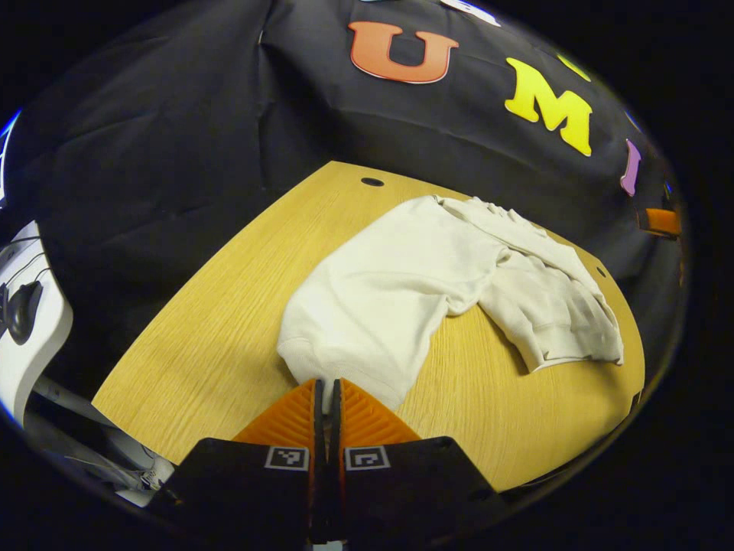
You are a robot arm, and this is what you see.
Measured point to point, the spot at (306, 338) and the wooden table at (211, 344) are 8.2cm apart.
Relative to the camera, the spot at (221, 151) sits at a depth of 48.9cm.
The spot at (498, 167) and the spot at (498, 373) sit about 63.2cm from each other.
